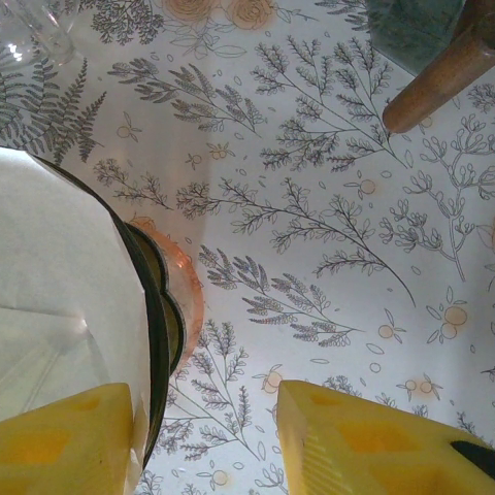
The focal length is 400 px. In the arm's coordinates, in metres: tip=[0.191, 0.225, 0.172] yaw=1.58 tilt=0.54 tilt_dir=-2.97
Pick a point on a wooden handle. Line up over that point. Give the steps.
Wooden handle: pixel (487, 41)
Spot straight below the gripper: (226, 328)
Offset right in the picture ≈ 0.110 m
Offset up in the picture ≈ 0.122 m
Picture right, in the arm's axes = (cos(yaw), sin(yaw)) = (cos(1.58), sin(1.58)) = (-0.009, 1.000)
Picture up, in the arm's axes = (-sin(yaw), cos(yaw)) = (-1.000, -0.009)
Move = offset right × picture right + offset up × picture up = 0.110 × (-0.009, 1.000) + 0.122 × (-1.000, -0.009) = (-0.123, 0.109) m
Target = tip + move = (0.191, 0.225) + (-0.123, 0.109) = (0.068, 0.334) m
Distance to move = √((-0.123)² + 0.109²) = 0.164 m
Lined up to begin with (within 0.02 m)? 0.164 ≥ 0.02, so no
